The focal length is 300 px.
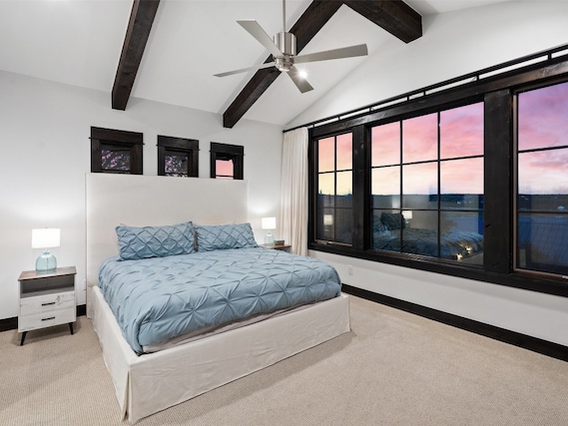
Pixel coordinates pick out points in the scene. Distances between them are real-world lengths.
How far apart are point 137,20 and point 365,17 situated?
6.96ft

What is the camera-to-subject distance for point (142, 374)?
1.80m

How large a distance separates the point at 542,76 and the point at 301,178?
3044 millimetres

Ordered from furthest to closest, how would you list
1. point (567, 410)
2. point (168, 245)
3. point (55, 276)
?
point (168, 245) → point (55, 276) → point (567, 410)

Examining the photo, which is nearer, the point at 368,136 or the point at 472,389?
the point at 472,389

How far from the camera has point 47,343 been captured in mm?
2790

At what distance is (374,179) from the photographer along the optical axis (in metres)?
4.02

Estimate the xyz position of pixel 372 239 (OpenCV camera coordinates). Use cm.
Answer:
(121, 36, 408)

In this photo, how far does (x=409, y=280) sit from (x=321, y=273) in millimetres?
1347

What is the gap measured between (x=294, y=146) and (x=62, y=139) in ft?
10.1

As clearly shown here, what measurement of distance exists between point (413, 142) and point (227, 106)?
2.61 meters

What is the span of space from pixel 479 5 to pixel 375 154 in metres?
1.78

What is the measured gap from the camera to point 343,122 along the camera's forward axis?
4199 mm

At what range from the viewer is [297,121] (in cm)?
505

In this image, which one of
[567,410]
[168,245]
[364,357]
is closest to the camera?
[567,410]

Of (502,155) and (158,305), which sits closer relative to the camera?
(158,305)

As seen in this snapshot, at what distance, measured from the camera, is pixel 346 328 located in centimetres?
290

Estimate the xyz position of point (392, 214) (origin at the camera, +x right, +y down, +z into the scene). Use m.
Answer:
(1.39, 0.02, 3.82)

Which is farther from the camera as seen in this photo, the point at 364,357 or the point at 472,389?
the point at 364,357

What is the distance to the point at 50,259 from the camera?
10.3 feet

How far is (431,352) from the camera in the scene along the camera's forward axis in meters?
2.53

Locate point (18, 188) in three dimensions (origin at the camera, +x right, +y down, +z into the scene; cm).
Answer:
(-274, -26, 319)

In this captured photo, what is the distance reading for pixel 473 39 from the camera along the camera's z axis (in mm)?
2864
